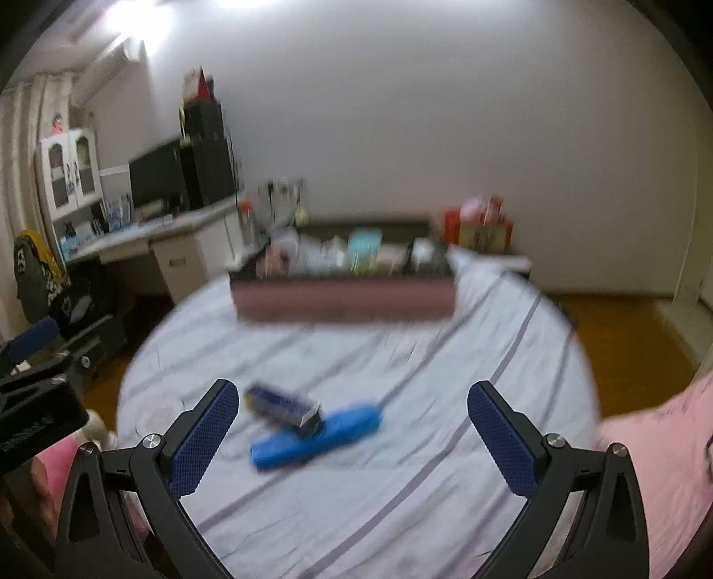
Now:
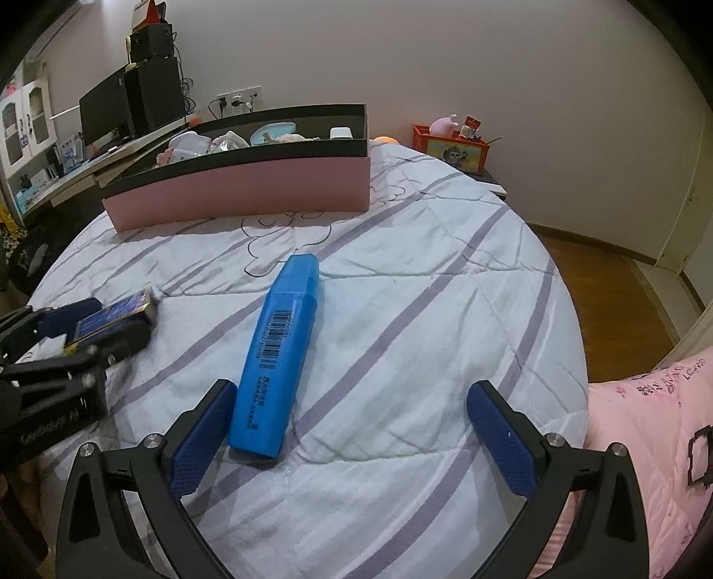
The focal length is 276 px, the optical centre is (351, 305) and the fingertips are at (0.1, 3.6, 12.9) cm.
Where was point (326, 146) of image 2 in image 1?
[430, 276]
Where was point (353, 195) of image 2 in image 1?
[443, 307]
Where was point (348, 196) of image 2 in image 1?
[439, 308]
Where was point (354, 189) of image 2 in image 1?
[444, 304]
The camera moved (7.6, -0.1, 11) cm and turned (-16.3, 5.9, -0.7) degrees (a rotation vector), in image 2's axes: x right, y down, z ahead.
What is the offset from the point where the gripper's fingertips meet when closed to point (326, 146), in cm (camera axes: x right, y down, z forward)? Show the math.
In image 1: (430, 276)
Lens distortion: too large to triangulate
Depth by eye ≈ 16.8 cm
Right of the camera ≈ -1.7 cm
Down from the camera ≈ -11.0 cm
Offset = (right, down, depth) - fingertips = (-1.7, -11.0, 16.8) - (0.1, 3.6, 12.9) = (-1.8, -14.6, 3.9) cm
Would the fingertips close on that exact spot? no
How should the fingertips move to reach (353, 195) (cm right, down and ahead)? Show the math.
In image 1: (443, 307)
Lens distortion: too large to triangulate
Depth by eye ≈ 19.4 cm
Right of the camera ≈ 0.2 cm
Down from the camera ≈ -8.2 cm
Offset = (right, down, depth) - fingertips = (0.2, -8.2, 19.4) - (0.1, 3.6, 12.9) = (0.1, -11.8, 6.5) cm
Would the fingertips close on that exact spot? no
